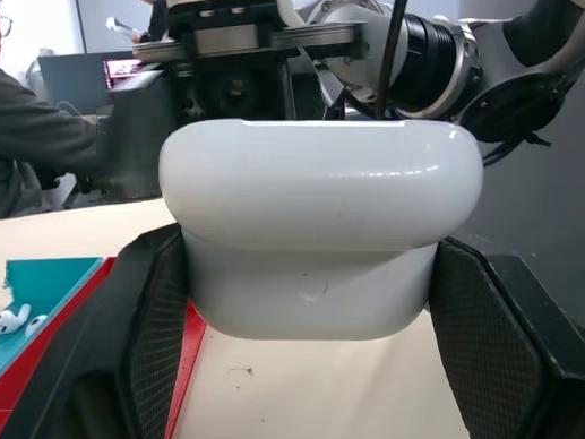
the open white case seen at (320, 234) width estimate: 47 millimetres.
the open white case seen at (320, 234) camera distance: 75 millimetres.
